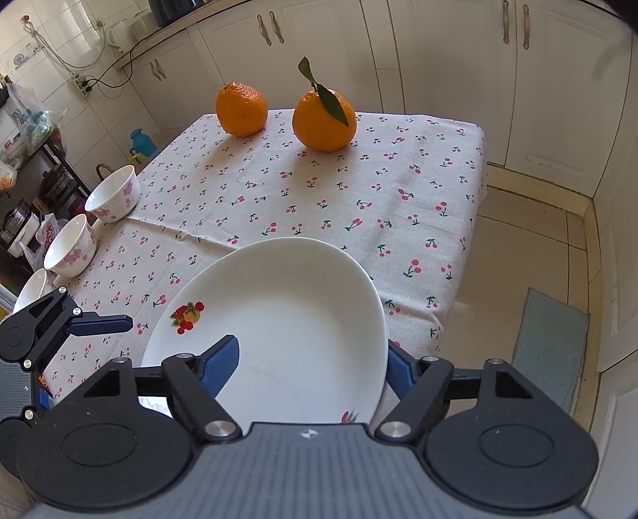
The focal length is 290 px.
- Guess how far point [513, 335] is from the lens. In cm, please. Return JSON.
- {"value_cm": 65.2}
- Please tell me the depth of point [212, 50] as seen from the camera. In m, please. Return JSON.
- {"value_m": 1.004}
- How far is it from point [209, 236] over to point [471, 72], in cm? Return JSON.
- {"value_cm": 88.8}
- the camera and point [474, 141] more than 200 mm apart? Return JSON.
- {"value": true}
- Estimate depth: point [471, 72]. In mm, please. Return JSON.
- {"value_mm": 646}
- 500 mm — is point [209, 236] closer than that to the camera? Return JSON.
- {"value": true}
